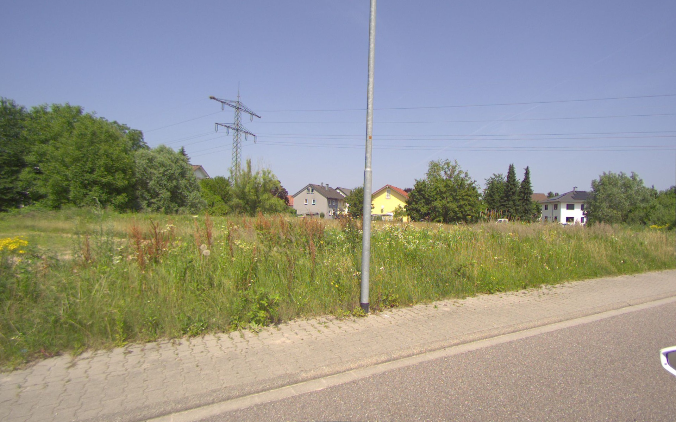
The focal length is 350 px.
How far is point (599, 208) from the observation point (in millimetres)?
50901

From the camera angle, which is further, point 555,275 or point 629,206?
point 629,206

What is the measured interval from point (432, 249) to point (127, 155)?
37.6 meters

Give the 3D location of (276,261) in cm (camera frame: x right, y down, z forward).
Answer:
(-102, 73, 549)

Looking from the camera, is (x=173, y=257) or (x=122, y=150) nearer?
(x=173, y=257)

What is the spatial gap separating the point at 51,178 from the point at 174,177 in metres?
11.9

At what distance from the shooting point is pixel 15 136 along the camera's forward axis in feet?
111

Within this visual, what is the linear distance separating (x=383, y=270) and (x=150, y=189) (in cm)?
3929

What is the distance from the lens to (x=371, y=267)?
6019 millimetres

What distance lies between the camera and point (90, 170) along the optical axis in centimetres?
3285

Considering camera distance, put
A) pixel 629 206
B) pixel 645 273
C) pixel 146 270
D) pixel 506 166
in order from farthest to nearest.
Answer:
1. pixel 506 166
2. pixel 629 206
3. pixel 645 273
4. pixel 146 270

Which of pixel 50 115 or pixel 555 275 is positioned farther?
pixel 50 115

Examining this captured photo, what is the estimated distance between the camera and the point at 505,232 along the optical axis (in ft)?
30.0

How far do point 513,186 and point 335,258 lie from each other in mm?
78477

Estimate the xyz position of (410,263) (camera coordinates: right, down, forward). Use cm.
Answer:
(135, 92, 667)

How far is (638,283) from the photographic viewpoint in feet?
24.0

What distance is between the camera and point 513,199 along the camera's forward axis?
245ft

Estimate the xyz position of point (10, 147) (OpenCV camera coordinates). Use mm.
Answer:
(-31383, -5995, 32968)

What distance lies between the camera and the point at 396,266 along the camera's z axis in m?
6.46

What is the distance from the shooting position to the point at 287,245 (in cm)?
673

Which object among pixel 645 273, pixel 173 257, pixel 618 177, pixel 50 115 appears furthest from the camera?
pixel 618 177

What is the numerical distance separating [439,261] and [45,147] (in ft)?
131

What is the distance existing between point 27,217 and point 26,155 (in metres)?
12.1
